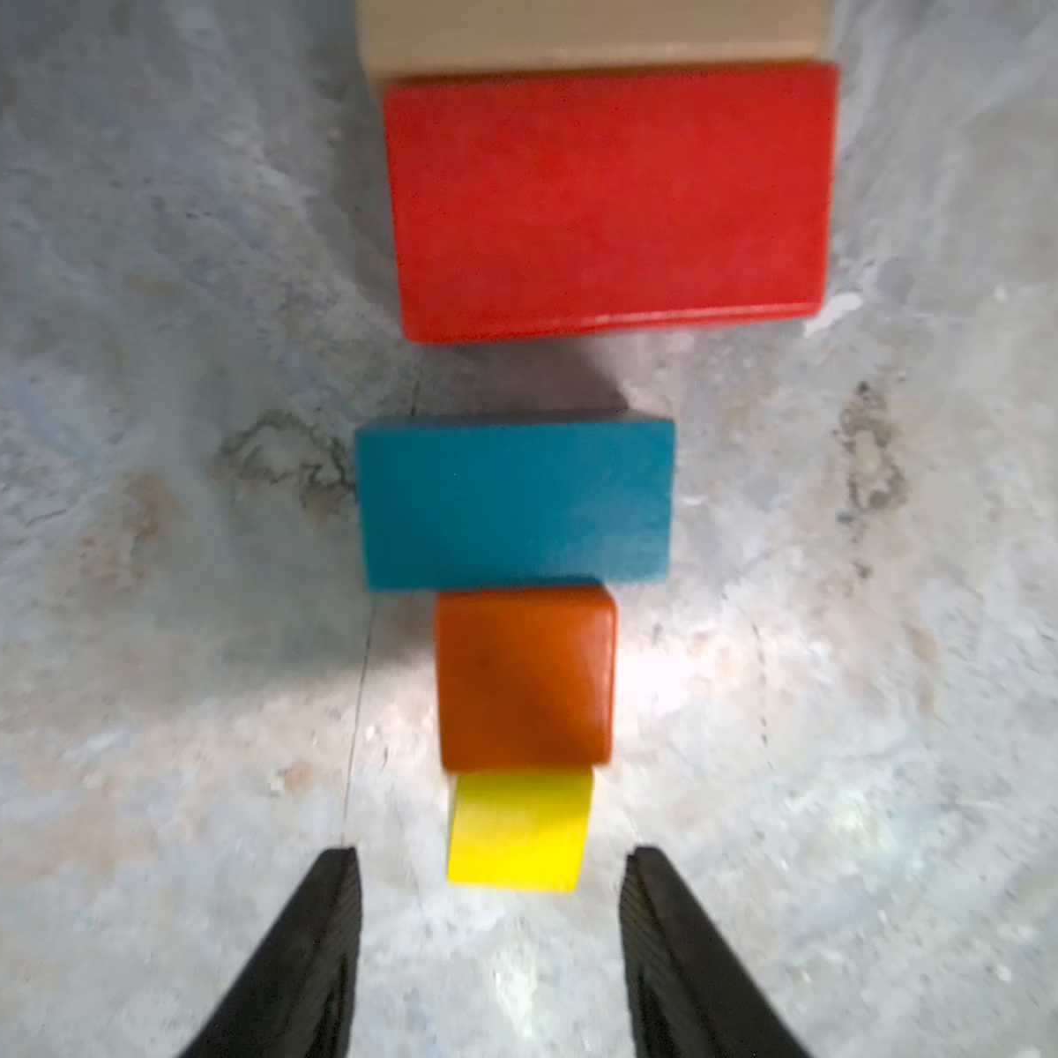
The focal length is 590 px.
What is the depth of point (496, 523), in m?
0.094
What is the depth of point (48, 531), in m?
0.116
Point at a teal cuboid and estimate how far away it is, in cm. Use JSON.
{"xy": [516, 500], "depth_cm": 9.4}
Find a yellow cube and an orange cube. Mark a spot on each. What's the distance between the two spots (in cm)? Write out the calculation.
Yellow cube: at (520, 830), depth ≈ 10.7 cm
Orange cube: at (525, 676), depth ≈ 9.7 cm
Difference across the image ≈ 2.8 cm
Depth difference = 10.7 - 9.7 = 1.0 cm
Straight-line distance = √(difference across the image² + depth difference²) = √(2.8² + 1.0²) = 3.0 cm
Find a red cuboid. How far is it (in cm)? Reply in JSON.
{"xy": [608, 196], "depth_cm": 7.8}
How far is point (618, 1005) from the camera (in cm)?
15.2
